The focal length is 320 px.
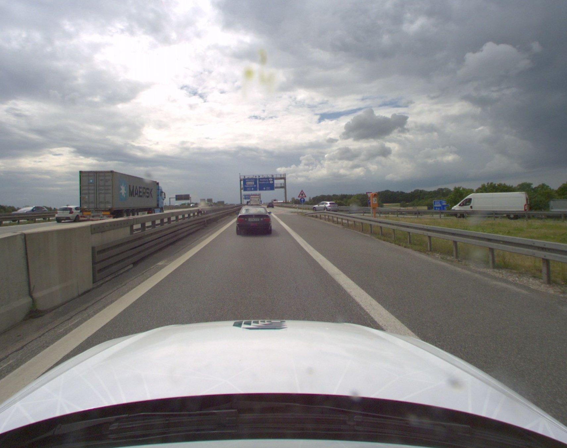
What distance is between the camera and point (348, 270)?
722cm

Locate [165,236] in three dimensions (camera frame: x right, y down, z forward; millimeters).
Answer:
(-3981, 408, 10456)

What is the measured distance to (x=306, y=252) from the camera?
968 cm

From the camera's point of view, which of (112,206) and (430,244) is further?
(112,206)

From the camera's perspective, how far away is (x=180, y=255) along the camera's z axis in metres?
9.09

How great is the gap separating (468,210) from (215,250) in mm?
26068

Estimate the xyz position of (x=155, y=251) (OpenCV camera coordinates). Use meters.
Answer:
(-3.94, 0.82, 9.57)

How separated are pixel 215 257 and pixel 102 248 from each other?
3.39 metres

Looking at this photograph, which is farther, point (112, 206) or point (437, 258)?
point (112, 206)

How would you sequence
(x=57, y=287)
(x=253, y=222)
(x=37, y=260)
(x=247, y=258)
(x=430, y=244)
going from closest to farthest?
1. (x=37, y=260)
2. (x=57, y=287)
3. (x=247, y=258)
4. (x=430, y=244)
5. (x=253, y=222)

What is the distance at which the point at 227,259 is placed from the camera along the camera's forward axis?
8.66 m

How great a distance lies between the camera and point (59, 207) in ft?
79.5

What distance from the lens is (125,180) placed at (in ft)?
81.5

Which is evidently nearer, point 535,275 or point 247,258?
point 535,275

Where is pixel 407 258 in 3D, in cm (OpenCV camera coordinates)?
(313, 85, 865)

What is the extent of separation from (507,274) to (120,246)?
8.02 meters

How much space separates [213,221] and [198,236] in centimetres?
1130

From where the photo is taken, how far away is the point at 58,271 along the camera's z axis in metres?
4.73

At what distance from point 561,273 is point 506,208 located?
27.2 m

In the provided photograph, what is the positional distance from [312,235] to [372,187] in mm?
37351

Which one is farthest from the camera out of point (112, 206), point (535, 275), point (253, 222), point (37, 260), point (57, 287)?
point (112, 206)

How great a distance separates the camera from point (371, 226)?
706 inches

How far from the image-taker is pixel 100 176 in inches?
813
